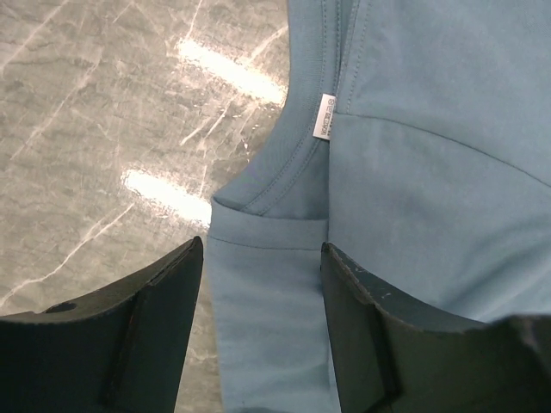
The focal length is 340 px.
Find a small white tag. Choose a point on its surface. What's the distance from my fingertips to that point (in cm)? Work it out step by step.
Where the fingertips would meet: pixel (260, 248), depth ≈ 14.9 cm
Small white tag: pixel (322, 129), depth ≈ 19.6 cm
Ahead = object depth - fingertip depth = 19.6 - 14.9 = 4.7 cm
Right of the fingertips ≈ 3.4 cm
Down from the fingertips ≈ -6.4 cm
Total distance = √(ahead² + right² + down²) = √(4.7² + 3.4² + (-6.4)²) = 8.6 cm
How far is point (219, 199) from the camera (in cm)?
21.0
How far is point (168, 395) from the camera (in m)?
0.105
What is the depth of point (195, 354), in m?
0.239
